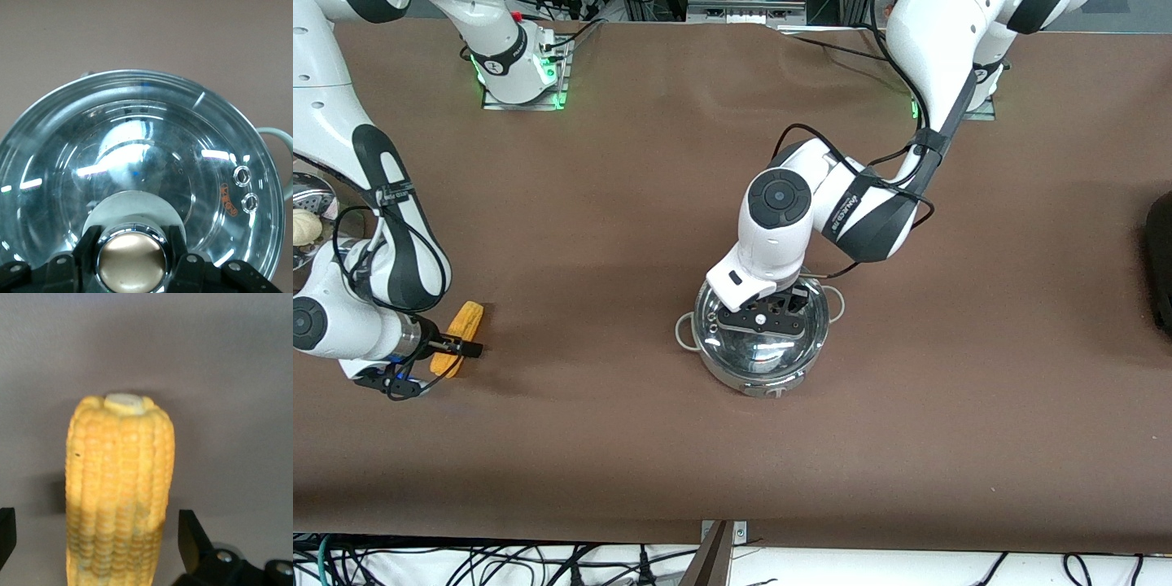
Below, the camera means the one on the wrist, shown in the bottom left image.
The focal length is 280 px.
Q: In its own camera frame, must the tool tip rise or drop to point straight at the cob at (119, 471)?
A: Up
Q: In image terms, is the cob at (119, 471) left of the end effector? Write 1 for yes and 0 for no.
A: 0
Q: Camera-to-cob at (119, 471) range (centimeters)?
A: 11.7 centimeters
